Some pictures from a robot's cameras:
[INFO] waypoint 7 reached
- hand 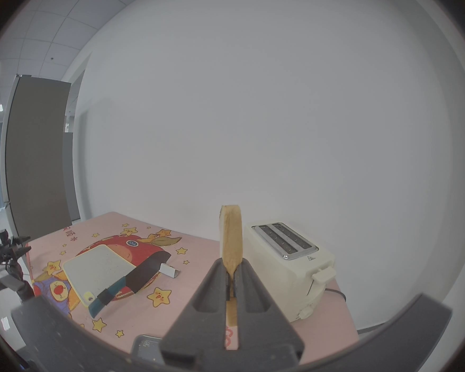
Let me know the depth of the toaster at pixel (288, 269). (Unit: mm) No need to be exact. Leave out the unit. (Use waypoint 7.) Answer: 192
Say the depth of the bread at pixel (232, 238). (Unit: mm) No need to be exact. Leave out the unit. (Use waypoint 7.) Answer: 79
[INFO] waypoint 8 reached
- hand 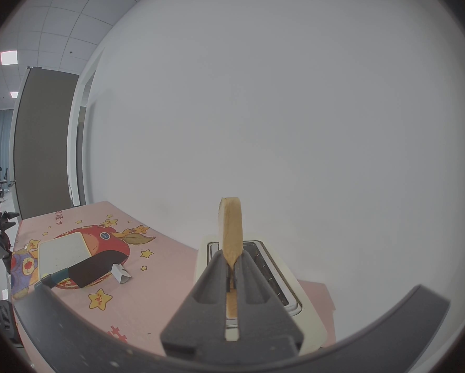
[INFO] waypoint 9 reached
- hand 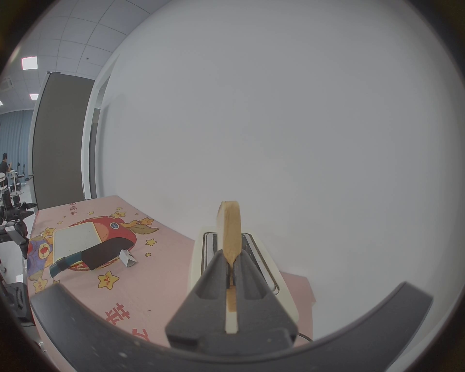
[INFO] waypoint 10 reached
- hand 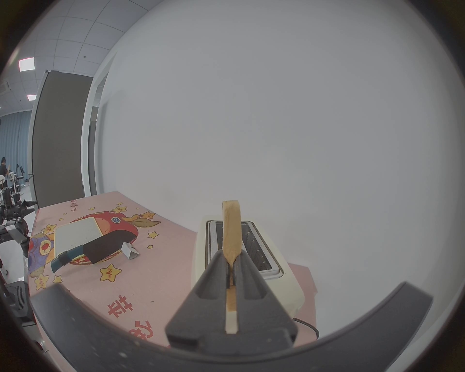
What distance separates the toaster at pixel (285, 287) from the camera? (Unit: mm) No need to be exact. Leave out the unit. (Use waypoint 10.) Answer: 113
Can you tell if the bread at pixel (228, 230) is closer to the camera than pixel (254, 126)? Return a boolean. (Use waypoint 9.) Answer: True
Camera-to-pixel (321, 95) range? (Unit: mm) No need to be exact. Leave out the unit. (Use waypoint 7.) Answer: 368
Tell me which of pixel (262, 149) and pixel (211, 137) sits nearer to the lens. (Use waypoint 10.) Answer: pixel (262, 149)
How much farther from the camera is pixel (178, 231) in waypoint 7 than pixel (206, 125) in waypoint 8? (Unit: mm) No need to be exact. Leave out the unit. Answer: 244
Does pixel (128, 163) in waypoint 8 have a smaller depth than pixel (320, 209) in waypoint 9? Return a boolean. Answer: False
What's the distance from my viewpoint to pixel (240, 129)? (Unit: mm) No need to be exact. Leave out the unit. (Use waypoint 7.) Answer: 456
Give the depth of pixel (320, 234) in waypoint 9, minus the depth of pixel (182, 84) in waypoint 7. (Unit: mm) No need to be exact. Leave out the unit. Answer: -197
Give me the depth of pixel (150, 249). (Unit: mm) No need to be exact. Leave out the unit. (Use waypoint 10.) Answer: 319
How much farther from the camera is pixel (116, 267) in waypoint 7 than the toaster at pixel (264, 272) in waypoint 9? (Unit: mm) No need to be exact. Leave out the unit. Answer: 149
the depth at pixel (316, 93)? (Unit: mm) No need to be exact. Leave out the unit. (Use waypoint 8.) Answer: 235
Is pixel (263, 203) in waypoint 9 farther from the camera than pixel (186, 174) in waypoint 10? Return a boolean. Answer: False
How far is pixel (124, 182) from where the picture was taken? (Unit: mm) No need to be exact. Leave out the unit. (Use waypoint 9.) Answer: 638
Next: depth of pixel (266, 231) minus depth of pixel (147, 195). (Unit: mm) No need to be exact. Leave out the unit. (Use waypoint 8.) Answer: -171
